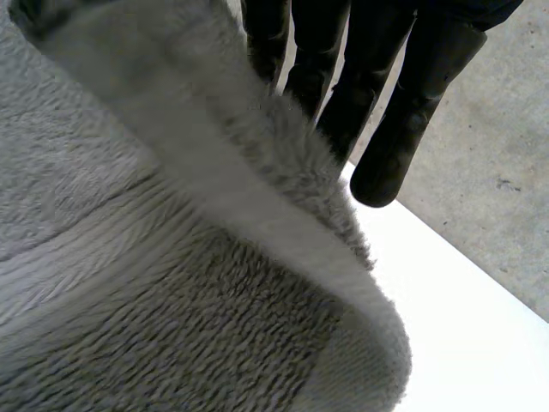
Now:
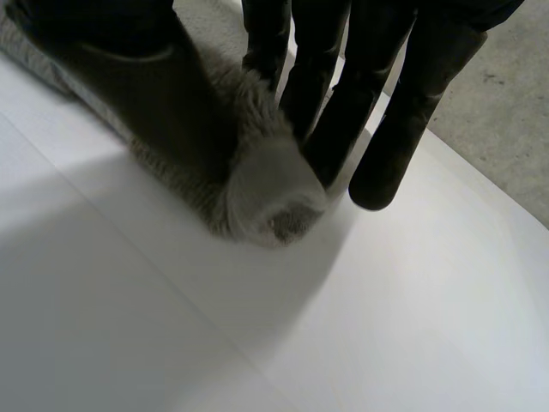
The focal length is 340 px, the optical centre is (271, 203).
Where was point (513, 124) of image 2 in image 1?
[536, 234]
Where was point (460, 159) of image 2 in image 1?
[476, 271]
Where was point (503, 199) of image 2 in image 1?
[534, 326]
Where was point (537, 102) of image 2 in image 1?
out of view
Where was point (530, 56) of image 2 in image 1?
[548, 163]
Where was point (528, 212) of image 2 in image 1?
out of view
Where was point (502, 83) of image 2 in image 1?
[518, 190]
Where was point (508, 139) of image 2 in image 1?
[532, 251]
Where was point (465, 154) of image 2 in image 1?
[482, 264]
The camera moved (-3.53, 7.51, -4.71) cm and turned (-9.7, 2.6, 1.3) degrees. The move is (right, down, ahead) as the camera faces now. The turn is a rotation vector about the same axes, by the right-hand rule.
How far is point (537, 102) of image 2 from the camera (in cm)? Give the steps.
Match in image 1: out of view, so can't triangulate
Depth ≈ 47.2 cm
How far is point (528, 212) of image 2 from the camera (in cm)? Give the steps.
Match in image 1: out of view, so can't triangulate
Depth ≈ 52.2 cm
